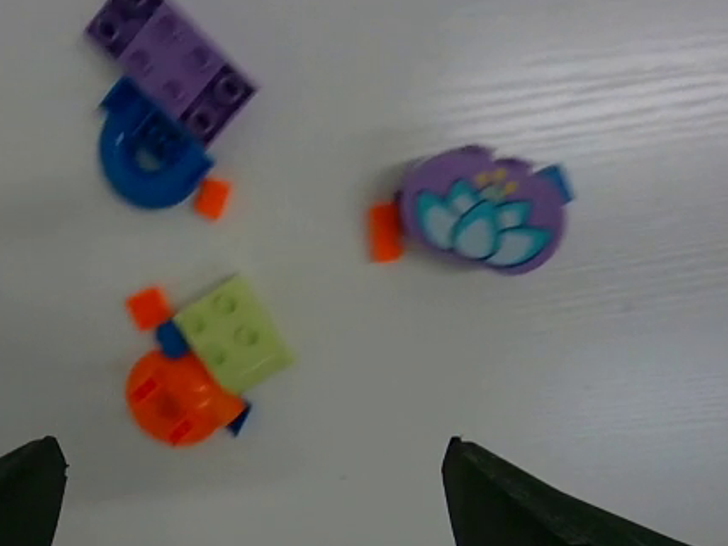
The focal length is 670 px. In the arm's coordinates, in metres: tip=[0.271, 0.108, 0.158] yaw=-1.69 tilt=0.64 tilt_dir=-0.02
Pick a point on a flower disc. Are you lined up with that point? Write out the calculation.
Flower disc: pixel (479, 211)
Going straight down, the gripper lands at: (290, 334)
Error right in the picture: about 0.073 m
Error up in the picture: about 0.053 m
Picture right, in the arm's axes = (cos(yaw), sin(yaw)) = (cos(-1.69), sin(-1.69)) = (-0.119, -0.993)
Picture up, in the arm's axes = (-sin(yaw), cos(yaw)) = (0.993, -0.119)
Move = error right * picture right + error up * picture up = 0.073 * (-0.119, -0.993) + 0.053 * (0.993, -0.119) = (0.044, -0.079) m
Target = tip + move = (0.271, 0.108) + (0.044, -0.079) = (0.315, 0.029) m
Distance to move = sqrt(0.044^2 + (-0.079)^2) = 0.090 m
Lined up (within 0.02 m)? 0.090 >= 0.02, so no
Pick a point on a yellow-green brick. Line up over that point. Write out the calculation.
Yellow-green brick: pixel (238, 328)
Going straight down, the gripper lands at: (290, 334)
Error right in the picture: about -0.021 m
Error up in the picture: about 0.007 m
Picture right, in the arm's axes = (cos(yaw), sin(yaw)) = (cos(-1.69), sin(-1.69)) = (-0.119, -0.993)
Picture up, in the arm's axes = (-sin(yaw), cos(yaw)) = (0.993, -0.119)
Move = error right * picture right + error up * picture up = -0.021 * (-0.119, -0.993) + 0.007 * (0.993, -0.119) = (0.009, 0.020) m
Target = tip + move = (0.271, 0.108) + (0.009, 0.020) = (0.280, 0.128) m
Distance to move = sqrt(0.009^2 + 0.020^2) = 0.022 m
Lined up to begin with (within 0.02 m)? 0.022 >= 0.02, so no
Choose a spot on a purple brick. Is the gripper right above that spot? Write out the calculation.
Purple brick: pixel (170, 58)
Going straight down, the gripper lands at: (290, 334)
Error right in the picture: about -0.042 m
Error up in the picture: about 0.111 m
Picture right, in the arm's axes = (cos(yaw), sin(yaw)) = (cos(-1.69), sin(-1.69)) = (-0.119, -0.993)
Picture up, in the arm's axes = (-sin(yaw), cos(yaw)) = (0.993, -0.119)
Move = error right * picture right + error up * picture up = -0.042 * (-0.119, -0.993) + 0.111 * (0.993, -0.119) = (0.115, 0.028) m
Target = tip + move = (0.271, 0.108) + (0.115, 0.028) = (0.386, 0.136) m
Distance to move = sqrt(0.115^2 + 0.028^2) = 0.118 m
Lined up (within 0.02 m)? 0.118 >= 0.02, so no
